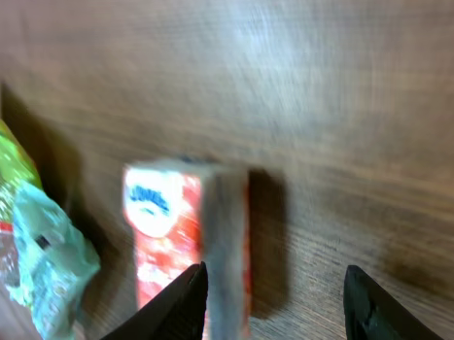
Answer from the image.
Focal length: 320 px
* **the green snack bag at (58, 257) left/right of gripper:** left
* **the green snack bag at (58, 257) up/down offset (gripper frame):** 2.2 inches down
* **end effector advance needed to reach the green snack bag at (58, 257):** 2.9 inches
